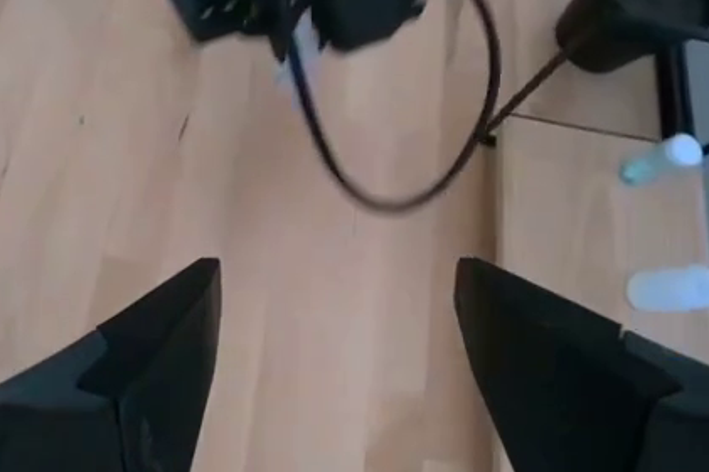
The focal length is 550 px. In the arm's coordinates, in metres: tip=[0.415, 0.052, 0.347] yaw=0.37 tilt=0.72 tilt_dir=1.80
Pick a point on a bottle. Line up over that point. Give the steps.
Bottle: pixel (676, 155)
Going straight down, the gripper lands at: (241, 357)
Gap right in the picture ≈ 0.332 m
Gap up in the picture ≈ 0.151 m
Picture right, in the arm's axes = (cos(yaw), sin(yaw)) = (cos(0.37), sin(0.37)) = (0.932, 0.362)
Picture up, in the arm's axes = (-sin(yaw), cos(yaw)) = (-0.362, 0.932)
Move = gap right · picture right + gap up · picture up = 0.332 · (0.932, 0.362) + 0.151 · (-0.362, 0.932) = (0.255, 0.261) m
Target = tip + move = (0.415, 0.052) + (0.255, 0.261) = (0.670, 0.313) m
Length of the move = √(0.255² + 0.261²) = 0.365 m
Lined up before moving (within 0.02 m)? 0.365 ≥ 0.02, so no
